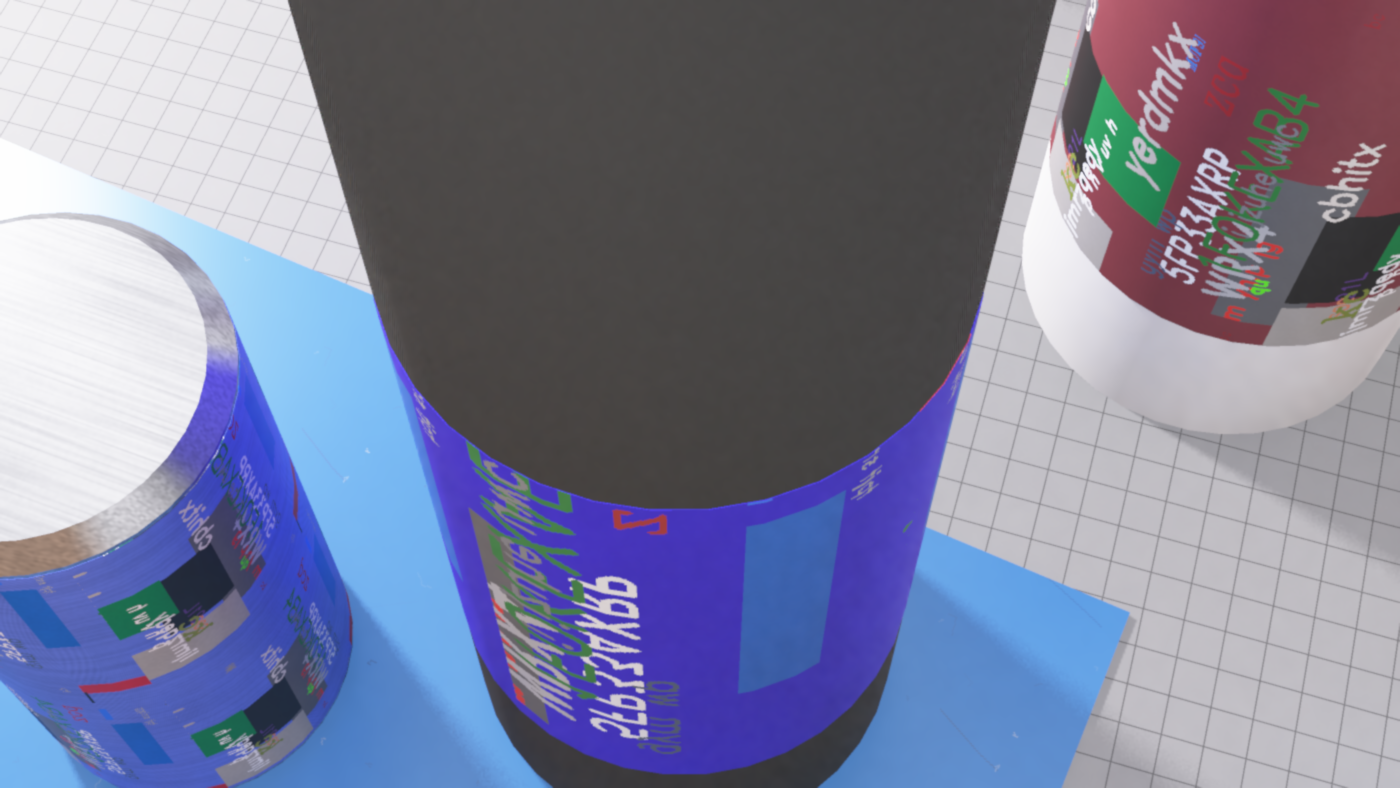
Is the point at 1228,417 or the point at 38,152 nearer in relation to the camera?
the point at 1228,417

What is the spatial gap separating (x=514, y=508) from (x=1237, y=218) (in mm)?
168

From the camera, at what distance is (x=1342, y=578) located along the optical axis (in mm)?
415

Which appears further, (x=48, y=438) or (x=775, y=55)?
(x=48, y=438)

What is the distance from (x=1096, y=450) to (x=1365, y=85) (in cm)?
12.9

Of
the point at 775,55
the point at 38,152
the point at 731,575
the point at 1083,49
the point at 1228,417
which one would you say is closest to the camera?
the point at 775,55

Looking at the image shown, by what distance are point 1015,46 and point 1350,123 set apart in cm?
15.8

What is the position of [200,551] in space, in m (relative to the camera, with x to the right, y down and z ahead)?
(-0.081, 0.025, 0.308)

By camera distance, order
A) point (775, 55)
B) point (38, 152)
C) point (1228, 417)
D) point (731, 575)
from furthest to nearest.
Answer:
point (38, 152)
point (1228, 417)
point (731, 575)
point (775, 55)

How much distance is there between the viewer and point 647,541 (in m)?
0.259

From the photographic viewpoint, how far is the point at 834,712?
0.351 metres

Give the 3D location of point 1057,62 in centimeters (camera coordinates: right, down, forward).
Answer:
(9.1, -8.4, 48.2)

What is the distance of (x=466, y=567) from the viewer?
31.1 cm

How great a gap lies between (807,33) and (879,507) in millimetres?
112

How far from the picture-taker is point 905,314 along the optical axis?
22.5cm

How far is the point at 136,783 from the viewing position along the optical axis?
1.242 ft

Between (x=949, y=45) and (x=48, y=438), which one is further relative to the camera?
(x=48, y=438)

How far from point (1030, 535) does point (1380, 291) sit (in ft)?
0.296

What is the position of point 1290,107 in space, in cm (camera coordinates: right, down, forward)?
(10.3, -5.0, 33.1)

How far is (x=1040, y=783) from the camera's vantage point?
0.392 meters

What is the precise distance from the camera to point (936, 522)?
421 millimetres

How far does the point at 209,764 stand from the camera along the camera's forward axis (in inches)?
14.64

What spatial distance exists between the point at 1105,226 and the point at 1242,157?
0.049 m
